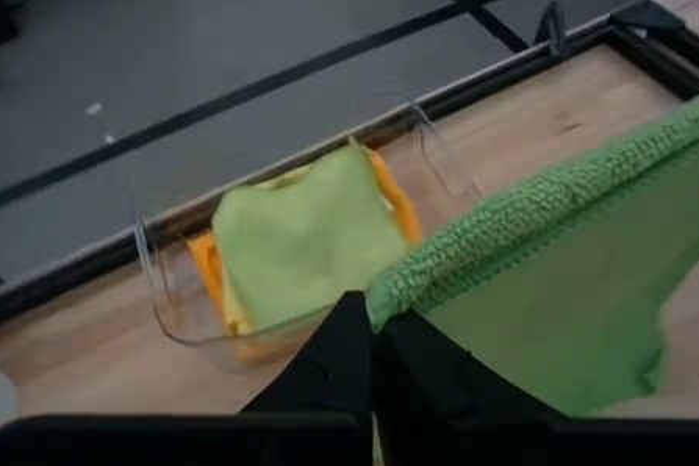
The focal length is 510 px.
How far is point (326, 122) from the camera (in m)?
1.68
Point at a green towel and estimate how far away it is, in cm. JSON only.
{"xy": [310, 238], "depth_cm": 44.5}
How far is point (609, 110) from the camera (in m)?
0.55
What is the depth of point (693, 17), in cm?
60.9
